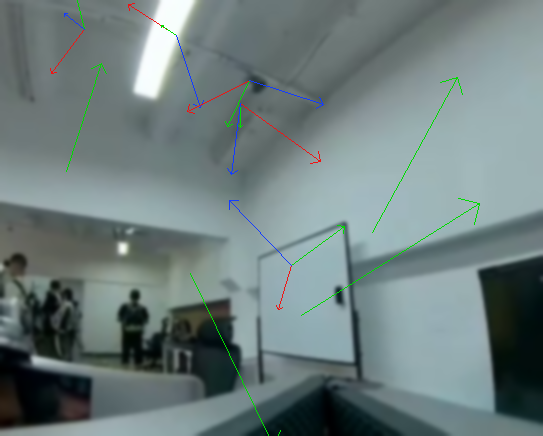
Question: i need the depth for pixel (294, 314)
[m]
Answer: Pixel (294, 314) sits about 1.95m away.

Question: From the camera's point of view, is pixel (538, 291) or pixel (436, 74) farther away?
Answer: Farther: pixel (436, 74)

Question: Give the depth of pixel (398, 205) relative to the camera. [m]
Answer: The depth is 1.49m.

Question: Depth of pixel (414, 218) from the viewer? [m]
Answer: Its depth is about 1.38m.

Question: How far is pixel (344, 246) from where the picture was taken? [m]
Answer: I'd say 1.62m.

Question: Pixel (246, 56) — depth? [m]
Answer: Pixel (246, 56) sits about 2.26m away.

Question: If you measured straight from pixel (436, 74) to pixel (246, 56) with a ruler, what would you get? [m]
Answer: That's roughly 1.59m.

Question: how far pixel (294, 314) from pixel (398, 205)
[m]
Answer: It comes to 1.11m.

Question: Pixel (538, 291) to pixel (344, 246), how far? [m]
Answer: About 1.18m apart.

